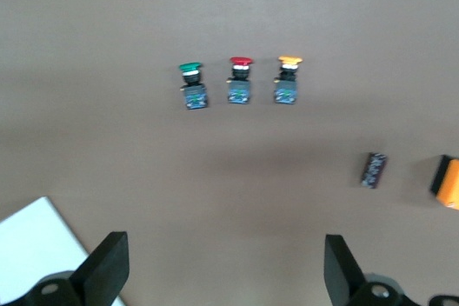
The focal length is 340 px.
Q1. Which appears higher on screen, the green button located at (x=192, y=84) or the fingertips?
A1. In the picture, the green button located at (x=192, y=84) appears higher than the fingertips.

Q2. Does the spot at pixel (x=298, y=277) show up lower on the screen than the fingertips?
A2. Yes.

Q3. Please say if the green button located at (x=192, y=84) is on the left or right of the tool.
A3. Left, judging by the image.

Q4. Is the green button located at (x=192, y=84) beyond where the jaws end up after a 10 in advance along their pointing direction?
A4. Yes

